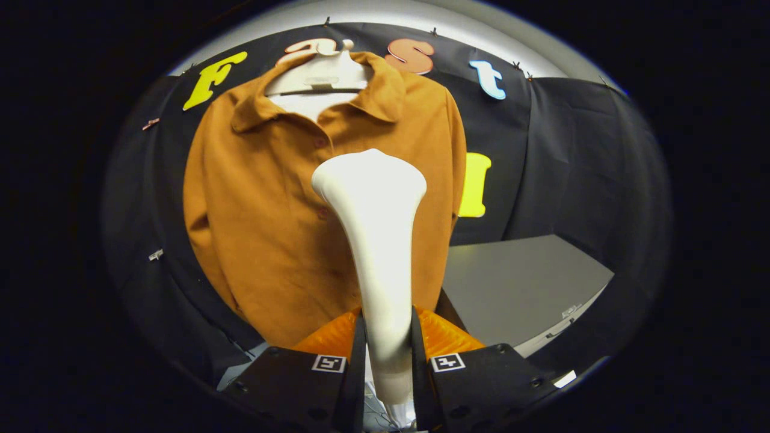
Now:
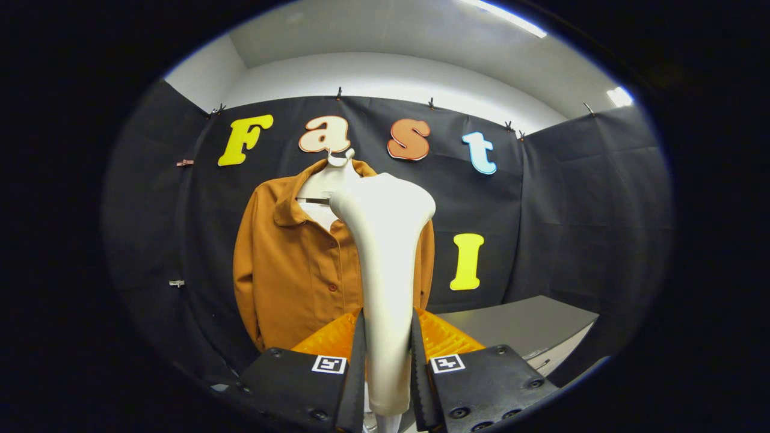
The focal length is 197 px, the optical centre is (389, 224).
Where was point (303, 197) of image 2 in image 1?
[277, 92]
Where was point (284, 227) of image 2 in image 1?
[247, 131]
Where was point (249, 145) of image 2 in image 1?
[217, 81]
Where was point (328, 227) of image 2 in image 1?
[316, 120]
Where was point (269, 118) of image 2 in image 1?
[243, 54]
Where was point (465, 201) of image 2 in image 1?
[473, 122]
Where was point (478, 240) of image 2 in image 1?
[485, 162]
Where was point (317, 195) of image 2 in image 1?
[298, 86]
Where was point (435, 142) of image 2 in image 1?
[440, 61]
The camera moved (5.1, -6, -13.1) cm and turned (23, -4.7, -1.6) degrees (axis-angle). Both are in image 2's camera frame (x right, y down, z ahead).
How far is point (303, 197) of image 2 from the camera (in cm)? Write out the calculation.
Match in image 1: (277, 92)
Lens distortion: too large to triangulate
Depth ≈ 38.0 cm
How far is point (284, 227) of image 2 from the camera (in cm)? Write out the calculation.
Match in image 1: (247, 131)
Lens distortion: too large to triangulate
Depth ≈ 35.2 cm
